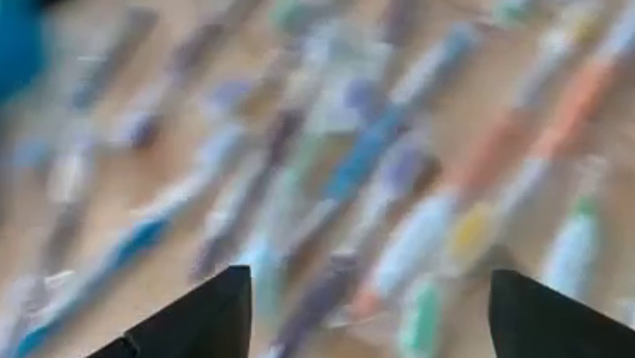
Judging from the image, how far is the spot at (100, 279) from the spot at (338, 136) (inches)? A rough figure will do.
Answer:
About 6 in
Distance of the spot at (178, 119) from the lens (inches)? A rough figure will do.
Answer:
About 15 in
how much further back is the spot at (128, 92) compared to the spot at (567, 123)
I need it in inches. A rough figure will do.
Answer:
About 7 in
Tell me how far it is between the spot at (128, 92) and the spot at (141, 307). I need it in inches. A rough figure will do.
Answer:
About 8 in
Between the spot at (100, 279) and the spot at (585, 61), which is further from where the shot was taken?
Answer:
The spot at (100, 279)
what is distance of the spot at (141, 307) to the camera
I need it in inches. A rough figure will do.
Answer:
About 12 in
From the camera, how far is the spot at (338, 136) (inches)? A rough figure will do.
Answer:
About 12 in
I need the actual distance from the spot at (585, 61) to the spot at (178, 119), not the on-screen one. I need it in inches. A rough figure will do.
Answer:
About 10 in
